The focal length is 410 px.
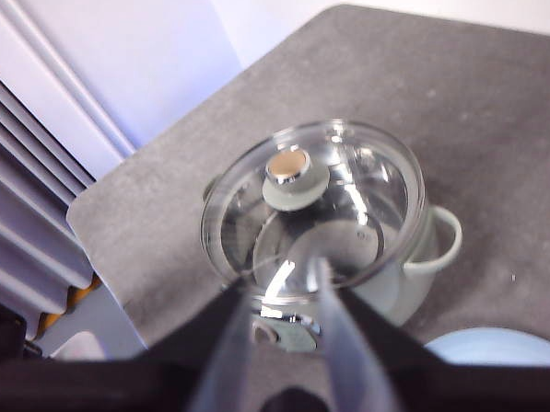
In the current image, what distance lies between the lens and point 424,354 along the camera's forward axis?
8.3 cm

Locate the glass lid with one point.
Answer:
(355,213)

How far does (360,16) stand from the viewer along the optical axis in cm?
89.8

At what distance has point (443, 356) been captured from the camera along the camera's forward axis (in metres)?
0.400

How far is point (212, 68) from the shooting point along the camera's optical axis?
1.514 m

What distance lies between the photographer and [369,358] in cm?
8.1

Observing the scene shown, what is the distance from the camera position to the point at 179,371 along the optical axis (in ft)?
0.208

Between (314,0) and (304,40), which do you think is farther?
(314,0)

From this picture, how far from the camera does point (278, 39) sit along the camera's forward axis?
4.113ft

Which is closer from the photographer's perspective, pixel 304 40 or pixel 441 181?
pixel 441 181

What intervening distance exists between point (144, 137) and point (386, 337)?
60.92 inches

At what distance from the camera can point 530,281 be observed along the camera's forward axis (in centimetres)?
43.0

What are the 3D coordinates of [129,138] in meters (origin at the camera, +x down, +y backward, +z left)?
(-0.241, -1.498, 0.517)

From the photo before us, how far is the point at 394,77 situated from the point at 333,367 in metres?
0.696

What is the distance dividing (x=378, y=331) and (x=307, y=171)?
293 millimetres

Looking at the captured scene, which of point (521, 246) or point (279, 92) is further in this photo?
point (279, 92)

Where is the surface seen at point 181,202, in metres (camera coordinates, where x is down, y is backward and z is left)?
(-0.006, -0.706, 0.157)

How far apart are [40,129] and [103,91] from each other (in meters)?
0.227
